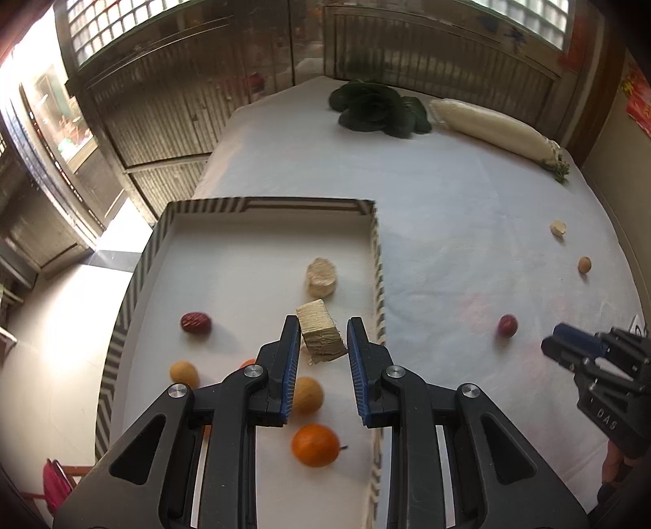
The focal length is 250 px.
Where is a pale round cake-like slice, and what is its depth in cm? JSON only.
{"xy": [322, 276], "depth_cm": 20.5}
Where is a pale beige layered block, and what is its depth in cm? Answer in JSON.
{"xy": [318, 332], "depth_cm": 11.2}
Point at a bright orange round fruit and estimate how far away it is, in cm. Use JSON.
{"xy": [315, 444], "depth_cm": 12.9}
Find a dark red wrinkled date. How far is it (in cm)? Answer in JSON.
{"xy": [195, 322], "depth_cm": 18.7}
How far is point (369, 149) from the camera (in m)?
0.34
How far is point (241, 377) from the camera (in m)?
0.07
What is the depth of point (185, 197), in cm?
89.4
